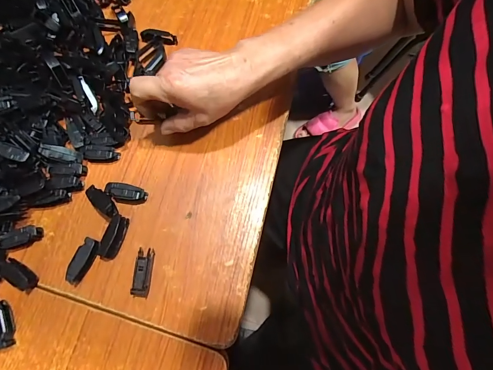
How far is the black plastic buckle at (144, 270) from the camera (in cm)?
32.5
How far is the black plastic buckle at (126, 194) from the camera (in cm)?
35.7
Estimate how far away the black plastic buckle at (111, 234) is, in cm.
34.0
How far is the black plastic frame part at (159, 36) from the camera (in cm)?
44.5
